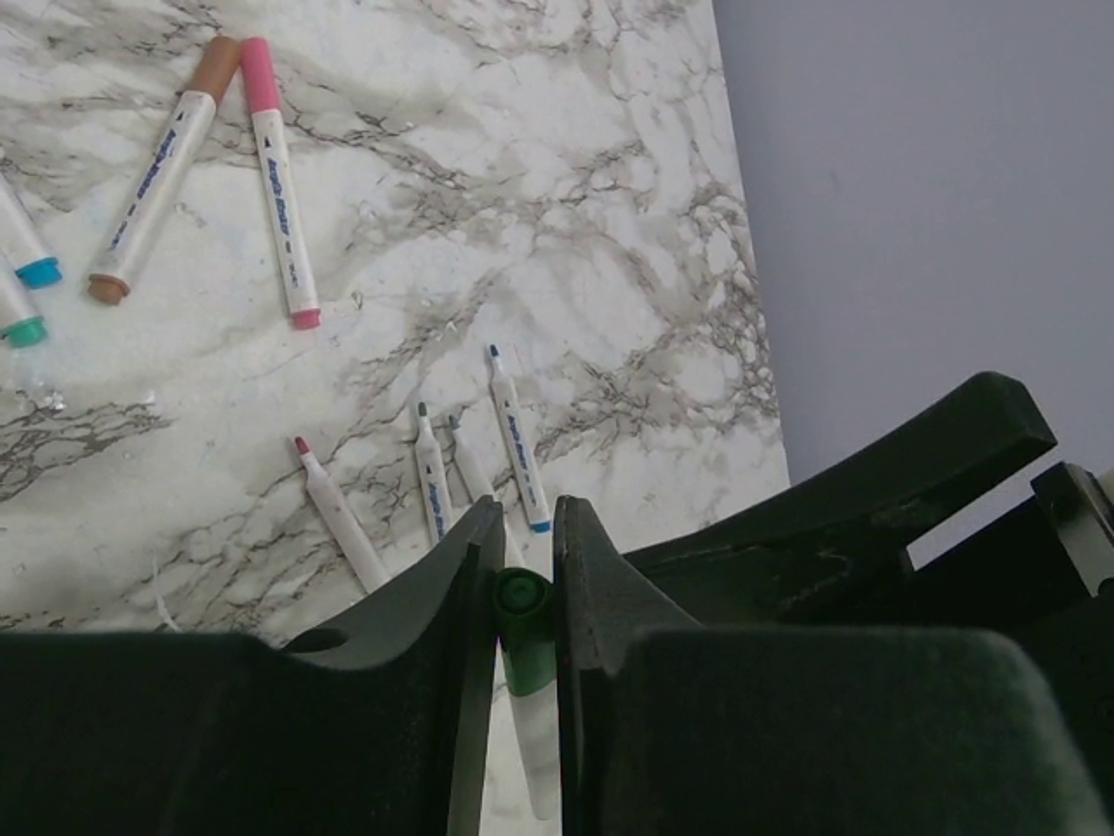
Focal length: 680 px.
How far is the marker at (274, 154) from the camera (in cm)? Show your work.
True size ≈ 12.2 cm
Opposite edges: (252, 38), (307, 327)
Apparent size = √((307 − 252)² + (327 − 38)²) = 294 px
Distance from the camera = focal length × true size ÷ apparent size = 680 × 12.2 ÷ 294 = 28.2 cm
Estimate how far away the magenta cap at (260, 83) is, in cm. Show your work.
True size ≈ 2.9 cm
Opposite edges: (252, 38), (265, 108)
Apparent size = √((265 − 252)² + (108 − 38)²) = 71 px
Distance from the camera = focal length × true size ÷ apparent size = 680 × 2.9 ÷ 71 = 27.8 cm
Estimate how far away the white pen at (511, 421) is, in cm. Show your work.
True size ≈ 11.1 cm
Opposite edges: (490, 347), (543, 531)
Apparent size = √((543 − 490)² + (531 − 347)²) = 191 px
Distance from the camera = focal length × true size ÷ apparent size = 680 × 11.1 ÷ 191 = 39.5 cm
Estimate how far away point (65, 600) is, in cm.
22.9
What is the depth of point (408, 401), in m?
0.343
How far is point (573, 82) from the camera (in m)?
0.466
